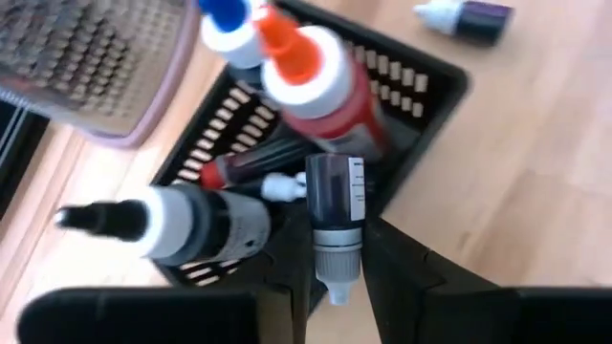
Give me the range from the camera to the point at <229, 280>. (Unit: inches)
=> ~2.4 inches
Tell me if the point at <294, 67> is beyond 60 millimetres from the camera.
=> Yes
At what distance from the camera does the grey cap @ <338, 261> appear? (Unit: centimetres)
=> ~9.4 centimetres
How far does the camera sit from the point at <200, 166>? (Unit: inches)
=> ~7.2 inches
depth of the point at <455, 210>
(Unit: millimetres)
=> ~163 millimetres
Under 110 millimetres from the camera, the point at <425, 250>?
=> Yes
